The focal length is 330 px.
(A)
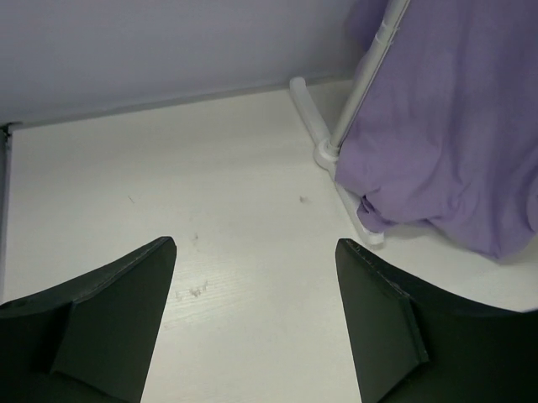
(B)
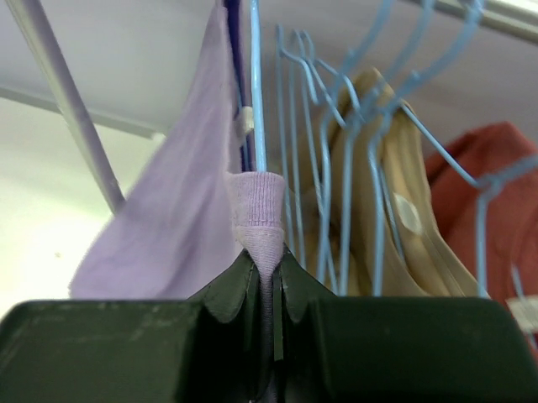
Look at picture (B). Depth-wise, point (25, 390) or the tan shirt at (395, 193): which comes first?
Point (25, 390) is nearer the lens.
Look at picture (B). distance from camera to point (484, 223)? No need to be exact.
Depth: 346 millimetres.
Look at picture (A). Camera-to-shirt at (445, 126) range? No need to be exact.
About 495 millimetres from the camera.
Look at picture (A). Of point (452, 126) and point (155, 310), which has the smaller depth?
Looks like point (155, 310).
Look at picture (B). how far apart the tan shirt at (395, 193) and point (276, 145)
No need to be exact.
roughly 342 millimetres
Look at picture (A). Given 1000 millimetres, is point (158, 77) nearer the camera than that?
yes
